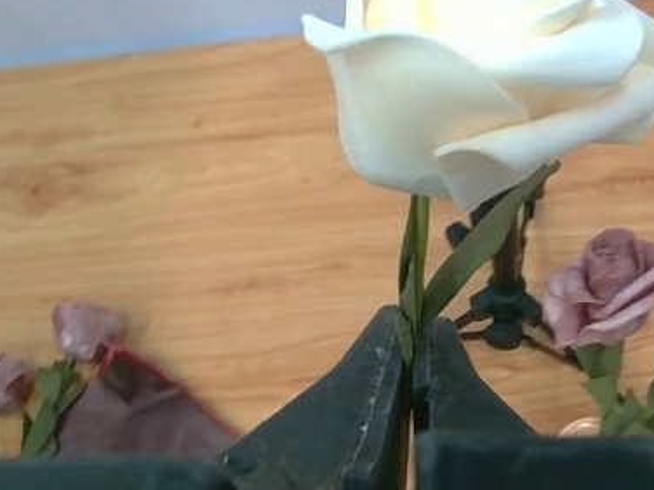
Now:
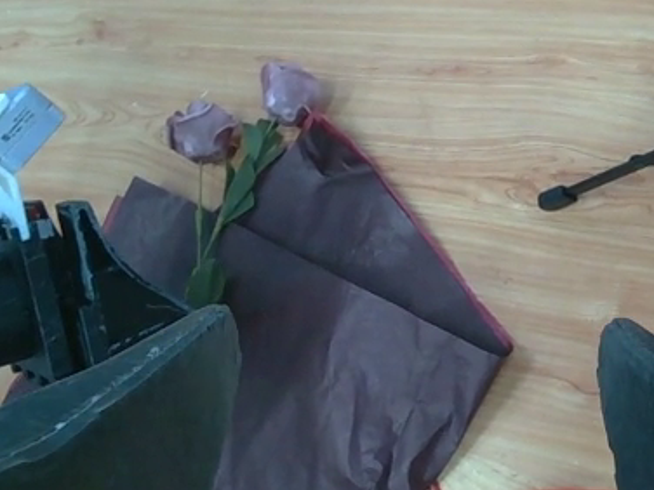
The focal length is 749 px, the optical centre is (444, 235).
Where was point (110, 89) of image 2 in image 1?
out of view
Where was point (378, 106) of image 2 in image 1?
[179, 329]
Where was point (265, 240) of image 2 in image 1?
hidden
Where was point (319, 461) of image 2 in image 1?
out of view
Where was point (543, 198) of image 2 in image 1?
hidden
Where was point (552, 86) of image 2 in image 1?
[342, 286]
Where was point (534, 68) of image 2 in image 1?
[323, 273]
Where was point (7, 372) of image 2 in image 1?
out of view
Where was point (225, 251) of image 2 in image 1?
out of view
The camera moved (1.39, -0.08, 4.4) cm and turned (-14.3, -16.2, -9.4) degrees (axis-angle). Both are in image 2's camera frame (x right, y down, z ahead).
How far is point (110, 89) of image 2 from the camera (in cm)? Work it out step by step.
In image 1: out of view, so can't triangulate
Depth: about 60.2 cm
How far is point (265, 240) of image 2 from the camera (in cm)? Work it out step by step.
In image 1: hidden, so can't triangulate
Depth: about 47.4 cm
